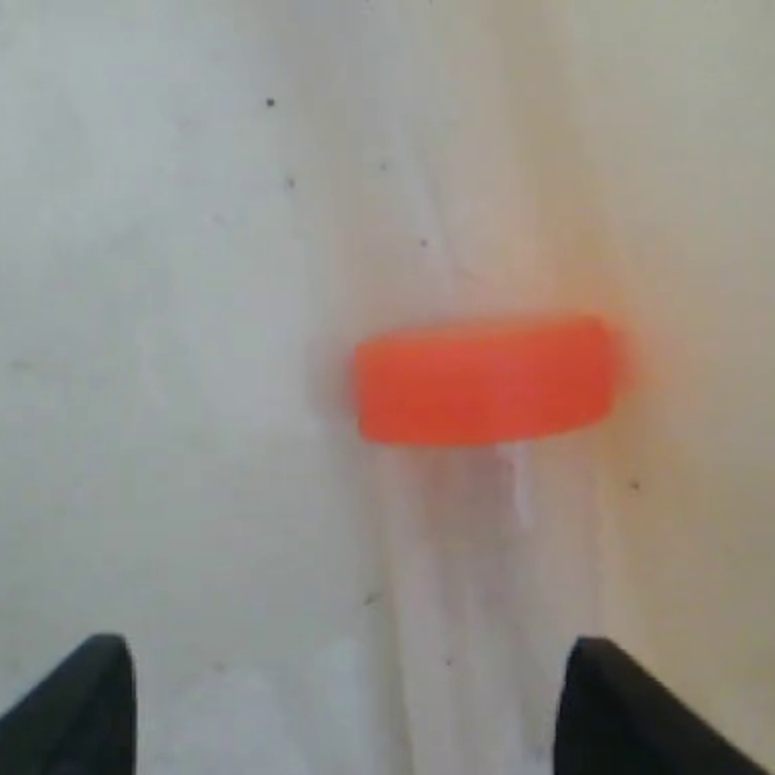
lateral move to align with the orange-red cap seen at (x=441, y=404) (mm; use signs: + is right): 12
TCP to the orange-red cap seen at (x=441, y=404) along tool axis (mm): 26
